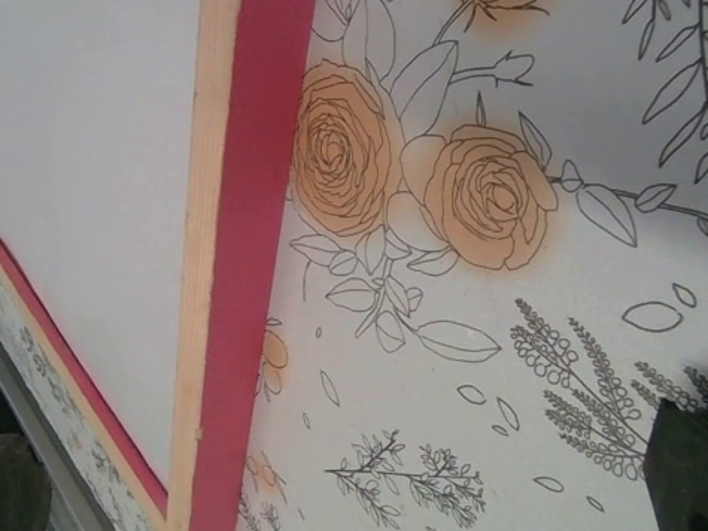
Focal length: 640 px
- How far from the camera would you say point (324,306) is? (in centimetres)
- Its depth is about 16.0 centimetres.
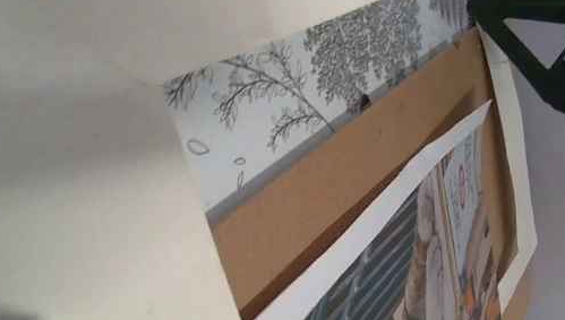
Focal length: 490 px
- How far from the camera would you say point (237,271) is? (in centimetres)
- Its depth is about 14.3 centimetres.
